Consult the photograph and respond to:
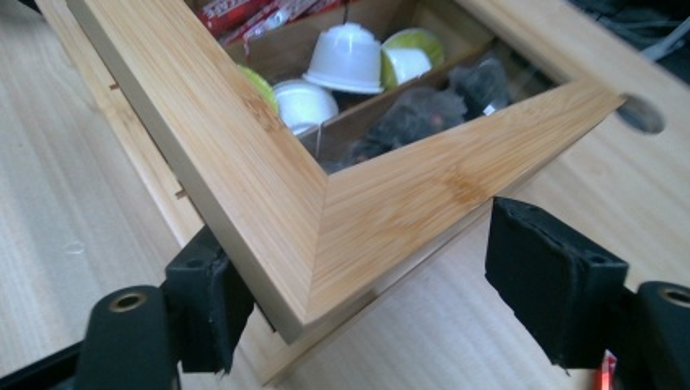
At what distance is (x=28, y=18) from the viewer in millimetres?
277

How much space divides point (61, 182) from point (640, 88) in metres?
0.489

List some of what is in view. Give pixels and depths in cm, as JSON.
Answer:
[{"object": "white capsule", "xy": [345, 56], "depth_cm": 20.3}]

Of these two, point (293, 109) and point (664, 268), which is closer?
point (293, 109)

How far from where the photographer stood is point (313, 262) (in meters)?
0.072

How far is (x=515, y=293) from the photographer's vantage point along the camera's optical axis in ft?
0.277

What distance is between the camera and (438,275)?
222mm

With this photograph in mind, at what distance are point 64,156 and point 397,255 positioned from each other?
0.244 metres

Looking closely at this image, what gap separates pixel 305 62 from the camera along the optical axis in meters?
0.229

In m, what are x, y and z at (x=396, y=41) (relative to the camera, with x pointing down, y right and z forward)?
(-0.103, 0.035, 0.236)

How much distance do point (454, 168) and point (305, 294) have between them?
2.30 inches

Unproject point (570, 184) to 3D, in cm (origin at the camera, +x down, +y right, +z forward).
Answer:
(-0.8, 17.5, 27.2)

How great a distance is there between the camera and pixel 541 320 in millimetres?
76

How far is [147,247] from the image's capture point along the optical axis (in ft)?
0.669

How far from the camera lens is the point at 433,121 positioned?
18.9 centimetres

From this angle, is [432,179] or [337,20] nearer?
[432,179]

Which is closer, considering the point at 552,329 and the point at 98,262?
the point at 552,329

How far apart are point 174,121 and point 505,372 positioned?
0.212 meters
